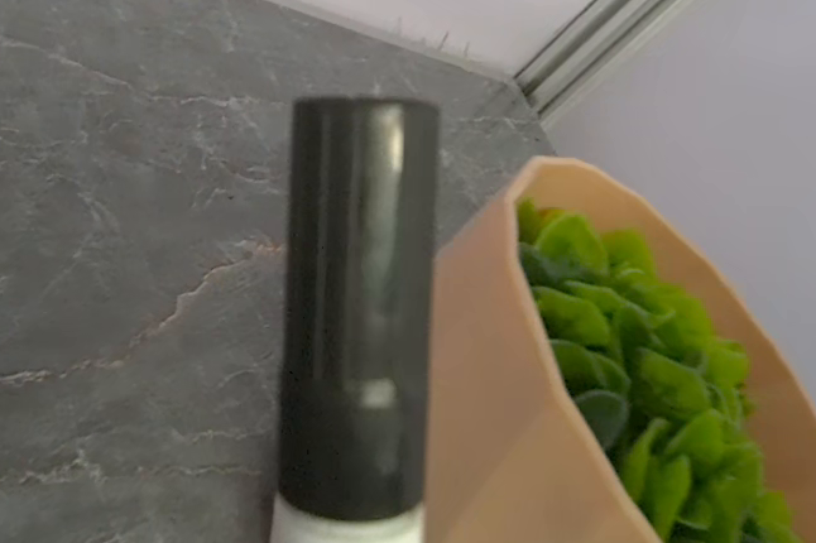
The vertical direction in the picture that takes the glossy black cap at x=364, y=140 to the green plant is down.
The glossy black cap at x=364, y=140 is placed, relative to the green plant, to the left in this shot.
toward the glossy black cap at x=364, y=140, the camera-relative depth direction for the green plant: closer
